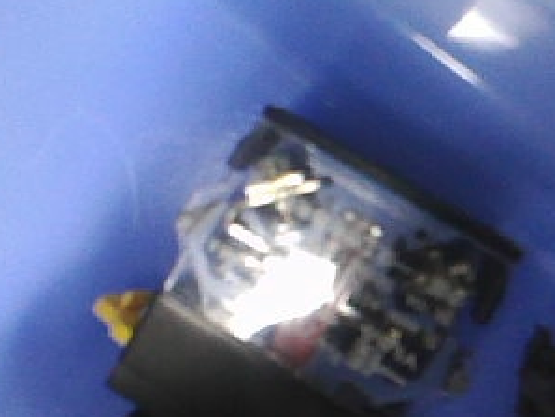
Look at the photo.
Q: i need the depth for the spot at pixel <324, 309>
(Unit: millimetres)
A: It's roughly 105 mm from the lens.
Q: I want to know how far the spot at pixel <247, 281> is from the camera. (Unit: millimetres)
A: 106 mm.
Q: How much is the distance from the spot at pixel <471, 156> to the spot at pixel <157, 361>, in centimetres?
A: Just about 5 cm.
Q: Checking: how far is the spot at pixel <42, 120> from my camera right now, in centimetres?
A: It's about 14 cm away.
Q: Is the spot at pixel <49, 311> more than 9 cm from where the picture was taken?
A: yes
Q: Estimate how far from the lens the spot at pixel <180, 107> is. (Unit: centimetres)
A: Depth: 14 cm.
